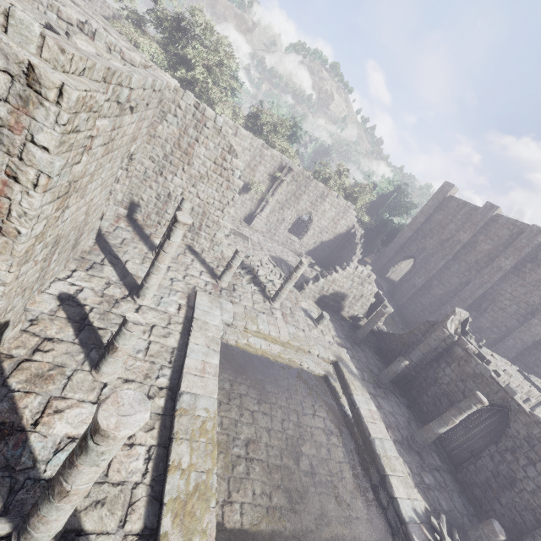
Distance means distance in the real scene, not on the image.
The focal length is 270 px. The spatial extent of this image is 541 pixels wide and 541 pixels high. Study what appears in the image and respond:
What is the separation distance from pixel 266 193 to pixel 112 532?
76.3 feet

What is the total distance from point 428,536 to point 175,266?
14.4 metres

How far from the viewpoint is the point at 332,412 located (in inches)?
473

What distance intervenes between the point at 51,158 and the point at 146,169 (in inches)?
416

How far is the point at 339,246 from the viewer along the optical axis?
2902cm

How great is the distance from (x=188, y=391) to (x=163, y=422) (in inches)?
40.6

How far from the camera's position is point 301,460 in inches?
368

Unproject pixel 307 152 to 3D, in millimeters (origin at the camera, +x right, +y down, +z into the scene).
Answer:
(9966, -31960, 73312)

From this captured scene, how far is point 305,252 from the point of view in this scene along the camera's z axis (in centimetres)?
2811

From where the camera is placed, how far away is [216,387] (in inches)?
349

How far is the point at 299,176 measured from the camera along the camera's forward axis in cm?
2477

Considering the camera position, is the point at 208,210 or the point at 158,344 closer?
the point at 158,344

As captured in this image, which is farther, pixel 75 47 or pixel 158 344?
pixel 158 344

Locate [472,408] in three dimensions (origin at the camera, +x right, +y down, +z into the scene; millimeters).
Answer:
(8712, 5948, 11641)

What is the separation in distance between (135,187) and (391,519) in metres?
17.7

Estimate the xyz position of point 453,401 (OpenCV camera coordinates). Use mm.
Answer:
(9826, 7012, 14523)

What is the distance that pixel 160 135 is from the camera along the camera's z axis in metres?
13.3

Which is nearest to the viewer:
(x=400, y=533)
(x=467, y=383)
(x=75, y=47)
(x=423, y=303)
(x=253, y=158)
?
(x=75, y=47)

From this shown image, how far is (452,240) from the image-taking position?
27.2 metres

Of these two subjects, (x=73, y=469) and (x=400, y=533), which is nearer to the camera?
(x=73, y=469)

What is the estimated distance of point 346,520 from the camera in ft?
27.9

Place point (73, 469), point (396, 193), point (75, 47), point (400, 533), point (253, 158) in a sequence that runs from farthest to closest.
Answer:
point (396, 193), point (253, 158), point (400, 533), point (75, 47), point (73, 469)

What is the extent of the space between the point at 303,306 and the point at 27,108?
1628cm
